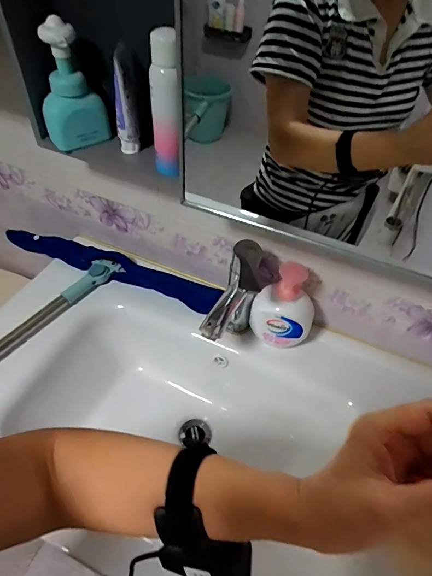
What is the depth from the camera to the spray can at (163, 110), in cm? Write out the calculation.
Edges: (161, 26), (166, 175)
Physical span parallel to the image plane: about 18.1 cm
Span in the image = sqrt((166 - 161)^2 + (175 - 26)^2) = 149 px
Focal length: about 380 px
Distance = focal length * physical span / span in the image = 380 * 18.1 / 149 = 46.2 cm
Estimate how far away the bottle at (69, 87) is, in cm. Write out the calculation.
Edges: (47, 16), (90, 146)
Physical span parallel to the image plane: about 18.7 cm
Span in the image = sqrt((90 - 47)^2 + (146 - 16)^2) = 137 px
Distance = focal length * physical span / span in the image = 380 * 18.7 / 137 = 51.9 cm
